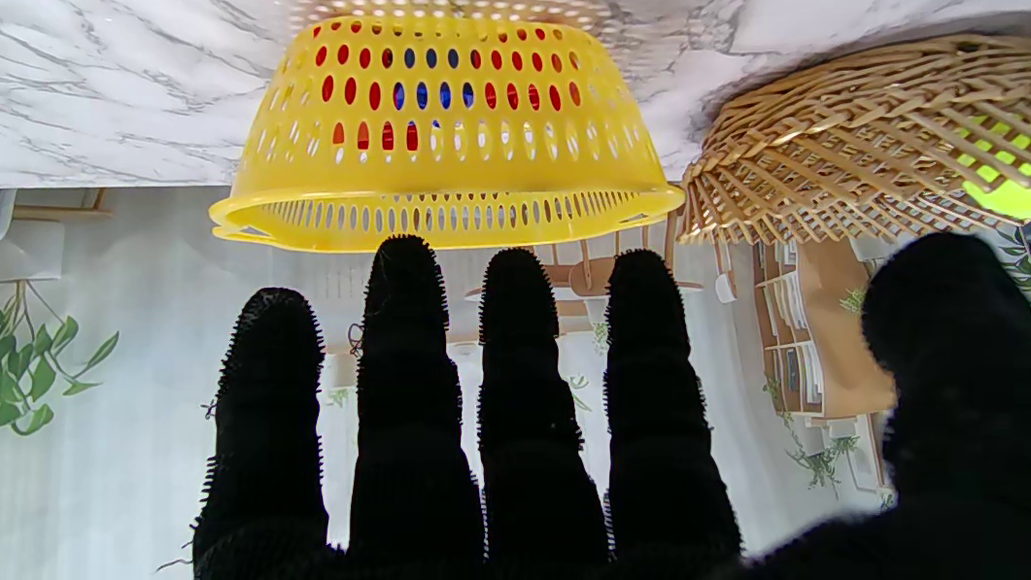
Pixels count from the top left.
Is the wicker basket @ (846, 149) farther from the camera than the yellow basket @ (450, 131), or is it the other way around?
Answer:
the wicker basket
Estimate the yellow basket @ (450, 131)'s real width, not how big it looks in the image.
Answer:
12.7 centimetres
